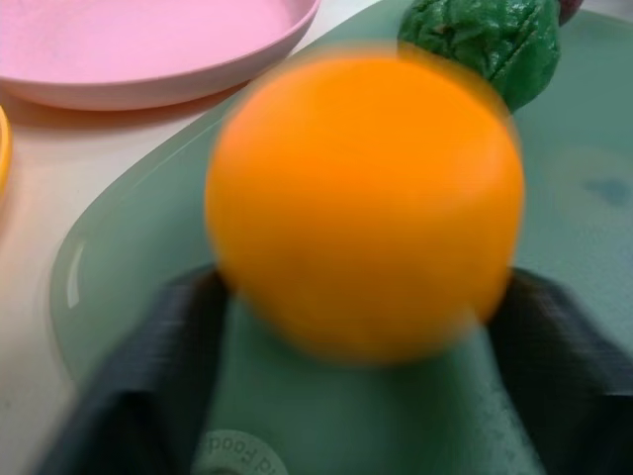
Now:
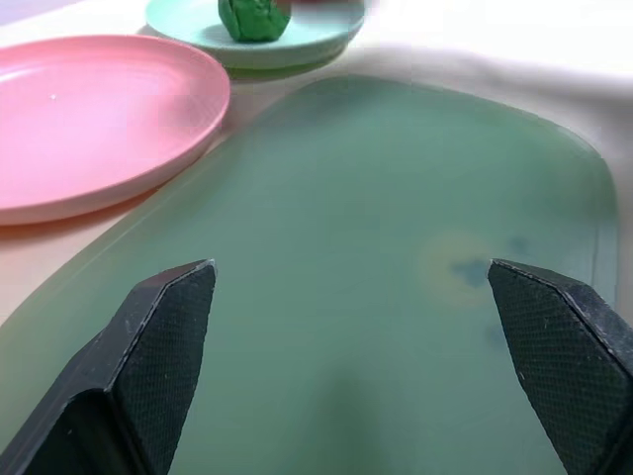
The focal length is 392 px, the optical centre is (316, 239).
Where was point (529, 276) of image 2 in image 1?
on the gripper
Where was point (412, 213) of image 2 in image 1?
[529, 131]
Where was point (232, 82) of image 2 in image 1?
out of view
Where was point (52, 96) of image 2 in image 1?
out of view
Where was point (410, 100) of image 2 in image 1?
hidden
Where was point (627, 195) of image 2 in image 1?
out of view
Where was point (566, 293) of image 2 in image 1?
on the gripper
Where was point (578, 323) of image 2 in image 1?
on the gripper
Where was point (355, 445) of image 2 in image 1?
[490, 367]
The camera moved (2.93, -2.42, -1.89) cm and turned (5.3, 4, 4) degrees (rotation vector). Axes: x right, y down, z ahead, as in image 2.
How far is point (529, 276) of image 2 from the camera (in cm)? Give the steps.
Same point in image 1: it moves with the camera, so can't triangulate
Depth ≈ 8.2 cm
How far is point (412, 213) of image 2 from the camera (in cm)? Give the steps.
Same point in image 1: (529, 131)
Lens distortion: small
With the camera's turn undone = (529, 131) rotated by (-5.3, -4, -4) degrees = (484, 159)
Disparity in x = 484 − 412 = 72 px
Pixels from centre = 484 − 316 = 168 px
Depth = (focal length × move right − pixels from centre × move ahead) / disparity = (392 × 2.93 − 168 × (-1.89)) / 72 = (1148.56 − (-317.52)) / 72 = 1466.08 / 72 = 20.4 cm
